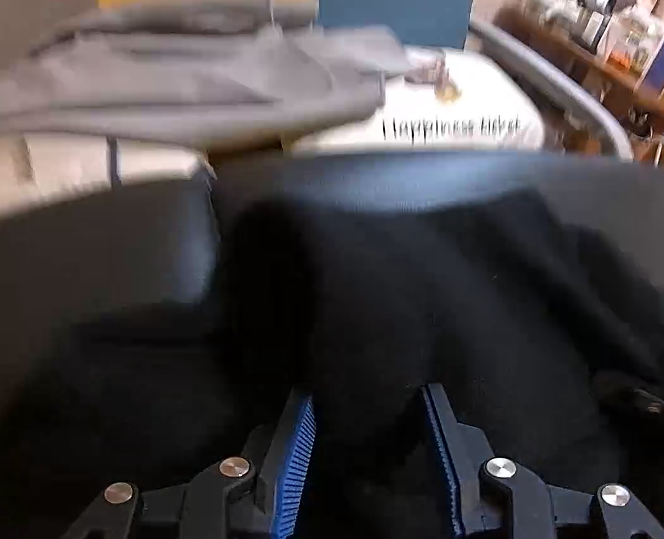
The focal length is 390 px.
Quick one: depth of the spot at (204, 219)? A rough figure will do. Don't use digits.

two hundred fifteen millimetres

Ranking the spot at (214, 217) and the spot at (302, 72) by distance from the camera, which comes out farther?

the spot at (302, 72)

How far does the spot at (110, 190) lie from the point of view of this shot? A rough figure will do. Don't use digits.

two hundred seventeen millimetres

How far is the spot at (625, 142) from me, looking through this camera? A rough figure will do. Don't use digits.

five hundred eight millimetres

I need the actual distance from the spot at (204, 219) to the spot at (625, 142), not the on-screen one. A rough figure will do. Don't use digits.

six hundred seventy-two millimetres

depth check: the spot at (462, 100) beyond the spot at (157, 253)?

yes

